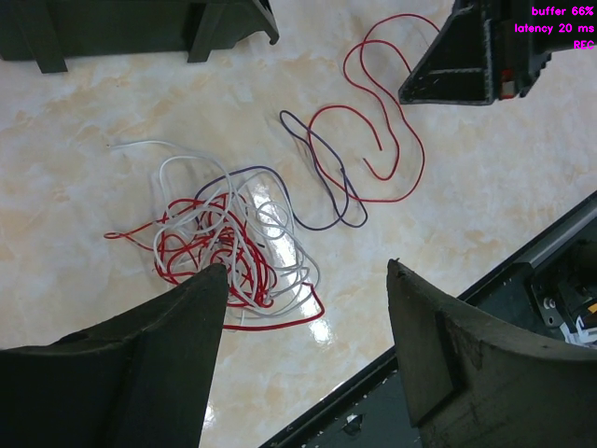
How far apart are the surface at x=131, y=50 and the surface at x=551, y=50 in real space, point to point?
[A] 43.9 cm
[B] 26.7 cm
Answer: [B]
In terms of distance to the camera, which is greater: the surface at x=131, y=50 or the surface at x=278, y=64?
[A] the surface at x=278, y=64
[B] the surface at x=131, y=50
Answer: [A]
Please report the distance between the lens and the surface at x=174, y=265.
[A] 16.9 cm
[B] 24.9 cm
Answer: [B]
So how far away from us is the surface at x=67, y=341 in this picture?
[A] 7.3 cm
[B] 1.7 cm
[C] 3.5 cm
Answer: [A]
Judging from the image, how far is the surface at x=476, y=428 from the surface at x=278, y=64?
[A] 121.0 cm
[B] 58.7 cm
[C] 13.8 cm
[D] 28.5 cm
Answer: [D]
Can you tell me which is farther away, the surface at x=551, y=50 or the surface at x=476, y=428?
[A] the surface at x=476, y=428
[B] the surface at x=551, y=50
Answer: [B]
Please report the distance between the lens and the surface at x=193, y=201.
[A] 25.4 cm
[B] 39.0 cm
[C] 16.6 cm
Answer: [A]
